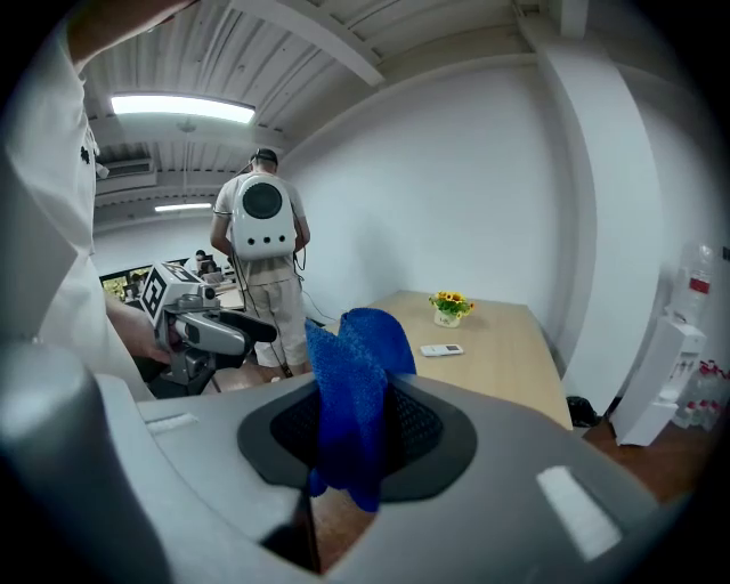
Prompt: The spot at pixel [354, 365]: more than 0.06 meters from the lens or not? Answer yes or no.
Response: yes

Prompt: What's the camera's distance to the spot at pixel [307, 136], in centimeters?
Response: about 195.7 centimeters

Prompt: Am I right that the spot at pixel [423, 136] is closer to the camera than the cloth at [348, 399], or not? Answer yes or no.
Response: no

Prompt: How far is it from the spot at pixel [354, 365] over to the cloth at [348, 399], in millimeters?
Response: about 18 millimeters

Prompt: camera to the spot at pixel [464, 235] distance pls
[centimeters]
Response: about 107.8 centimeters

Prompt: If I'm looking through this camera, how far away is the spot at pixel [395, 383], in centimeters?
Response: about 8.6 centimeters

